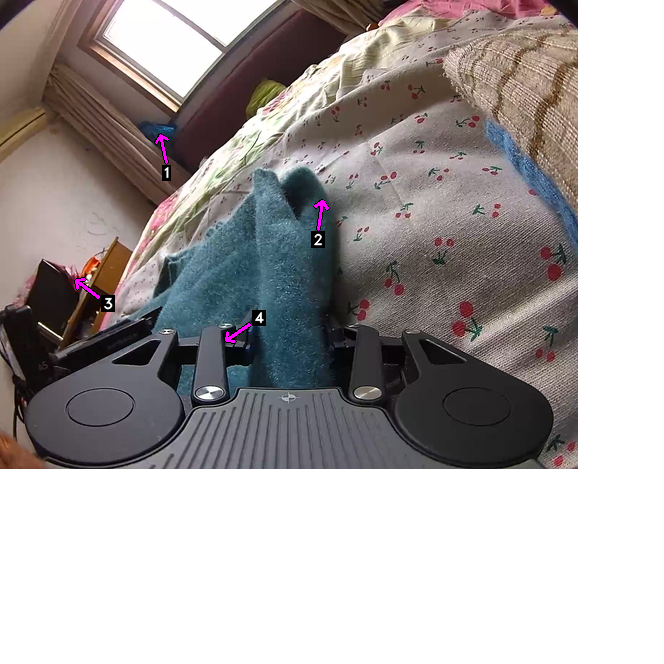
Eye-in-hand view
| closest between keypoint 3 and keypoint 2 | keypoint 2 |
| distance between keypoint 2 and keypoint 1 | 236 centimetres |
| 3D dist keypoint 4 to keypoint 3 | 186 centimetres |
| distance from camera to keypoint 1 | 201 centimetres |
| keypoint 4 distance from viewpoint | 9 centimetres |
